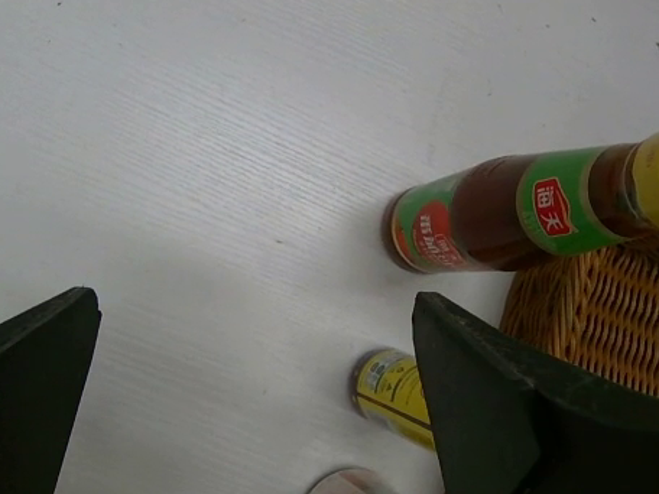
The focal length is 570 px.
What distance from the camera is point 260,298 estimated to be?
1.064 feet

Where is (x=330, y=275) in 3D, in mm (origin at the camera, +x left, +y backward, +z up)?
(0, -337, -17)

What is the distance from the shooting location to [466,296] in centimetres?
36.3

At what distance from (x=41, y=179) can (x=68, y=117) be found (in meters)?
0.04

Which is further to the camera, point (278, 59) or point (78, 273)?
point (278, 59)

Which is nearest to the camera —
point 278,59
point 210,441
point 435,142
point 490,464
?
point 490,464

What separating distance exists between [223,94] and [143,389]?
17.3 cm

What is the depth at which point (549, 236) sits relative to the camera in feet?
0.73

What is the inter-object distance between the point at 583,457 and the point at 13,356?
0.304 ft

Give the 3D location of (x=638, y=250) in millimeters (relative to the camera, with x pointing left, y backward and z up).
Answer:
(-196, -382, -2)

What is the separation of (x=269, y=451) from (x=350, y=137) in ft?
0.62

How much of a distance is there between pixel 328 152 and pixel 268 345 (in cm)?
12.0

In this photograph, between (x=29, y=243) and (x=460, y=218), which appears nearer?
(x=460, y=218)

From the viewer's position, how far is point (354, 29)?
1.153 feet

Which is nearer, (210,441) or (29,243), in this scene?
(29,243)

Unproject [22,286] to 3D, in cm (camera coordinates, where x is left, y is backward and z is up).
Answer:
(16.3, -28.7, -2.1)

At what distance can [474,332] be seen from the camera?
0.11 m

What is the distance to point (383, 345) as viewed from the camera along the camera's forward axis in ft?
1.13

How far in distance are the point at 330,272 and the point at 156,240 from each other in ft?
0.33

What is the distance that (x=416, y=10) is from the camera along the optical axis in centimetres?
36.5

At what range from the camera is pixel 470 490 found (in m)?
0.11

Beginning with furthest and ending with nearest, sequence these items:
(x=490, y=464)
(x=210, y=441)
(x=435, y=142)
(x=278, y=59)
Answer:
(x=435, y=142)
(x=278, y=59)
(x=210, y=441)
(x=490, y=464)

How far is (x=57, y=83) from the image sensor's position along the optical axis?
0.30 meters
